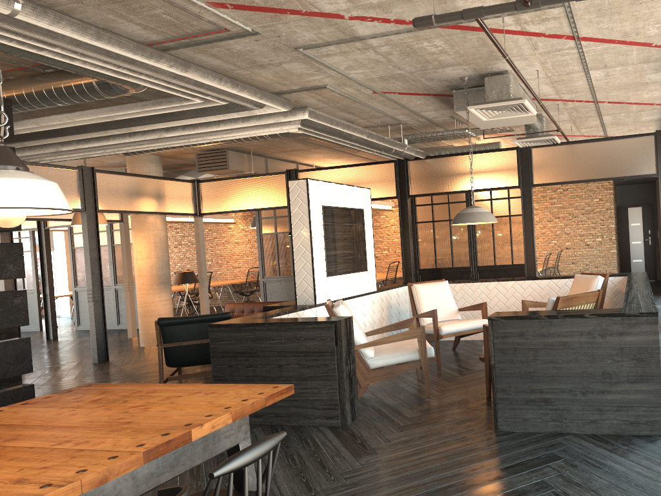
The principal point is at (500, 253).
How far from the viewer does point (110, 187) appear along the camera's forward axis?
786 cm

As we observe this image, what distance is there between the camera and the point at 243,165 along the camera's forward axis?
8.80 m

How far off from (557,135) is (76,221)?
741 cm

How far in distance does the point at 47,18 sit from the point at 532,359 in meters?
3.49

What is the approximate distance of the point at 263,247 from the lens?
10336 mm

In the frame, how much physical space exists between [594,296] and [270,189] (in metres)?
6.73

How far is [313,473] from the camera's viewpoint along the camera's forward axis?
3.30 m

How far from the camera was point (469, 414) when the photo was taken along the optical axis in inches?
168

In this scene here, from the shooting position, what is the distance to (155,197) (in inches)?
338

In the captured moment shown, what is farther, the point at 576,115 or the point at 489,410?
the point at 576,115

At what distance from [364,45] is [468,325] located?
313 cm

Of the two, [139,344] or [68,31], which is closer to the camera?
[68,31]

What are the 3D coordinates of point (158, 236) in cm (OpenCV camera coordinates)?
(-558, -28, 876)

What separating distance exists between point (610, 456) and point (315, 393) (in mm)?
2301

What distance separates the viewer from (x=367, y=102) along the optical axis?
6.40 m

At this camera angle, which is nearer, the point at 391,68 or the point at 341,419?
the point at 341,419

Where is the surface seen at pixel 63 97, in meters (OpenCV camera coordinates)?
(-3.65, -1.30, 4.48)

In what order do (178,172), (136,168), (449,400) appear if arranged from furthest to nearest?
1. (178,172)
2. (136,168)
3. (449,400)

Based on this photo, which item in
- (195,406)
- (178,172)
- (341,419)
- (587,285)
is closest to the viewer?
(195,406)

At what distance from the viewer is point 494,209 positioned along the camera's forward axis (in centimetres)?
920

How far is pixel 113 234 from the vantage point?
11.2m

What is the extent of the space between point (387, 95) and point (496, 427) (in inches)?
159

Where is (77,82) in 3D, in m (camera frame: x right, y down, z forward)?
(-3.46, -1.39, 4.38)
